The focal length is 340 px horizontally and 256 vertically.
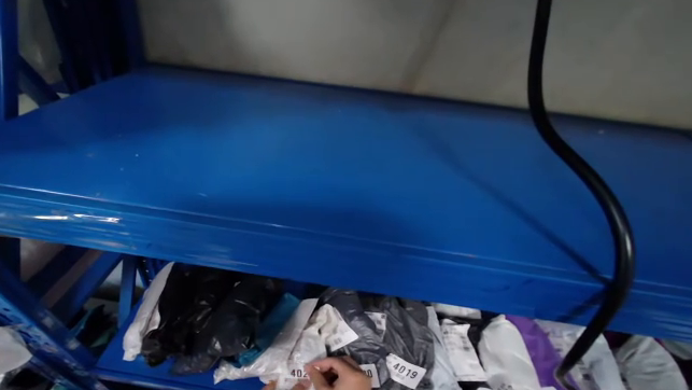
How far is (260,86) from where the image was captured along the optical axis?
1.567 feet

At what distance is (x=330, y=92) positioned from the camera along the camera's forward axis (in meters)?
0.506

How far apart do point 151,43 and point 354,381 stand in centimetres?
64.8

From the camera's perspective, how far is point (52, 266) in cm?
42.2

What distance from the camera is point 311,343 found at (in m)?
0.473

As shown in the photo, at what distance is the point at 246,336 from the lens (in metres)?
0.372

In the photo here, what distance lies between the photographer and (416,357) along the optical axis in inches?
19.03

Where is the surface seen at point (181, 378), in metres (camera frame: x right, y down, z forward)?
(-0.259, 0.392, 0.446)

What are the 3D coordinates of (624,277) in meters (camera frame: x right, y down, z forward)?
(0.136, 0.058, 0.201)

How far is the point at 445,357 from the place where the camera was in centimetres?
51.2

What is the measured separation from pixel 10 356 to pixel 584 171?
28.23 inches

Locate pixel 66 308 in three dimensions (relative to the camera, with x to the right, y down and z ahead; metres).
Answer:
(-0.393, 0.206, 0.378)

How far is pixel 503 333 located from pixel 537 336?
0.071m

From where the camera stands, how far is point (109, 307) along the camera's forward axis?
2.508 feet

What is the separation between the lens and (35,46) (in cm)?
37.5
